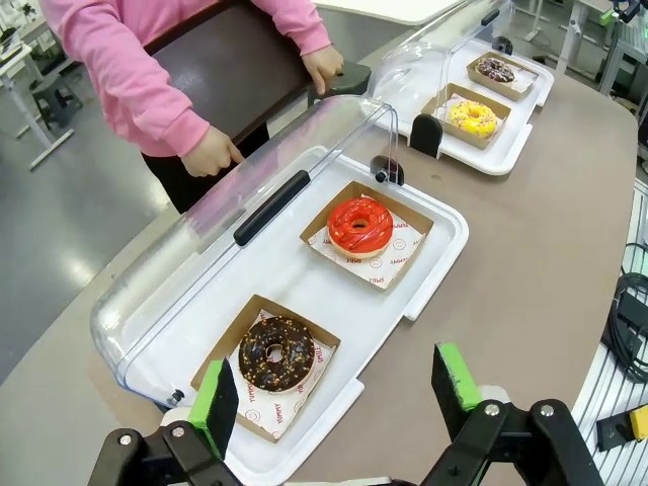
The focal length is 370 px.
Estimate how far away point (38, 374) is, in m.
1.252
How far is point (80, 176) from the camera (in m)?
2.120
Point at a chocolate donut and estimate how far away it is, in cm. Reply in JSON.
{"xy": [287, 334], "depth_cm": 42.0}
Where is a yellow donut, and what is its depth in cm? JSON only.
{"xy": [473, 116], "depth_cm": 61.9}
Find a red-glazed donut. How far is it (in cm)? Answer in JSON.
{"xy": [360, 223], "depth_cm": 52.8}
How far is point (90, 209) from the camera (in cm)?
194.1
